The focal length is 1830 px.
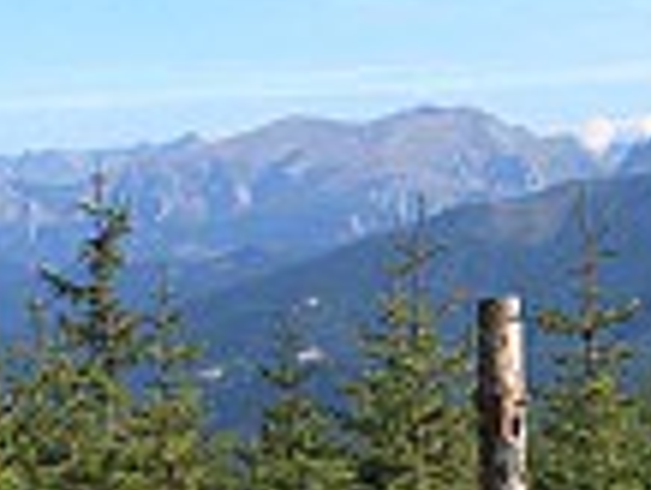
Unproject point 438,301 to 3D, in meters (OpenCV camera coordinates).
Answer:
(1.28, 0.62, 20.02)

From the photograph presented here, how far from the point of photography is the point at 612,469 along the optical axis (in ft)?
52.1

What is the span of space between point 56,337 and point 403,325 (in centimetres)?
1030

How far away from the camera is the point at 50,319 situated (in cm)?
2890

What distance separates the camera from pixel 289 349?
27953 mm

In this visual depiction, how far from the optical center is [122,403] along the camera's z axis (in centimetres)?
2548

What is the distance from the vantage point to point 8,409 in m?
23.6

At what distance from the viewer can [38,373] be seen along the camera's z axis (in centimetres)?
2400

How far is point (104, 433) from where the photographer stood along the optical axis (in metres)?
24.8

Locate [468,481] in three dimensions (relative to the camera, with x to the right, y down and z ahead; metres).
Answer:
(1.21, 1.95, 15.09)

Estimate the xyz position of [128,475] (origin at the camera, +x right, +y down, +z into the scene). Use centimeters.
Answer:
(-220, 267, 2184)

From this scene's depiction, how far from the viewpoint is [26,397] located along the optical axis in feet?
79.4

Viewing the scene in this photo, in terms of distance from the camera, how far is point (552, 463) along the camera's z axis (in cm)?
1680
